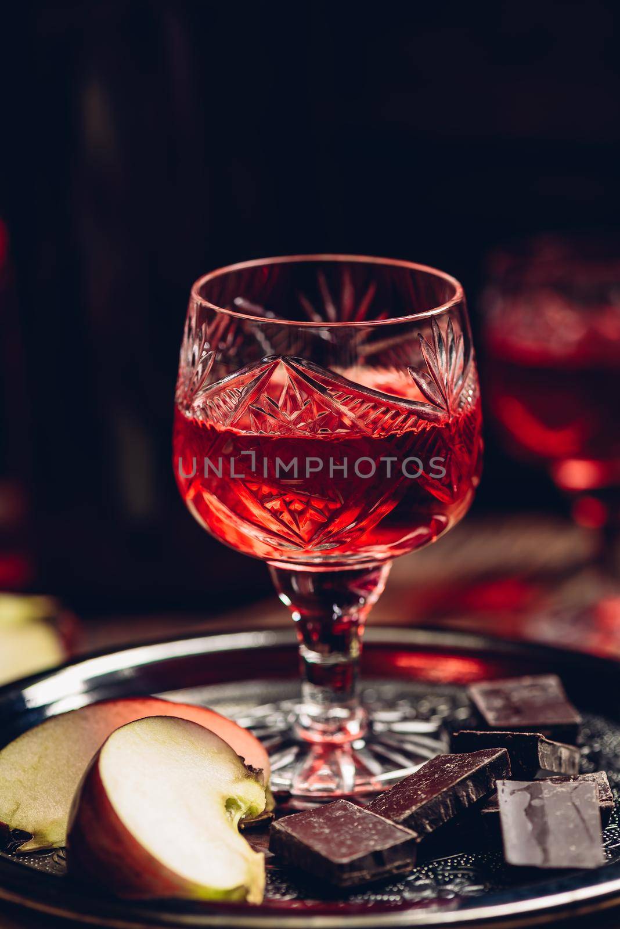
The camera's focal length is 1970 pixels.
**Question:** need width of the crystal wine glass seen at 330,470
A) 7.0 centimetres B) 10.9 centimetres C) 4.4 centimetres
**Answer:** A

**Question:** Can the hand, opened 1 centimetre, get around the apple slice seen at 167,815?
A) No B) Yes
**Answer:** A

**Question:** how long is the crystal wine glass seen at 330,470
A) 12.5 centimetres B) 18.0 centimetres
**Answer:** A

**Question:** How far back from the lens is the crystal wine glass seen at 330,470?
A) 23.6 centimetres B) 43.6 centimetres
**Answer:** B

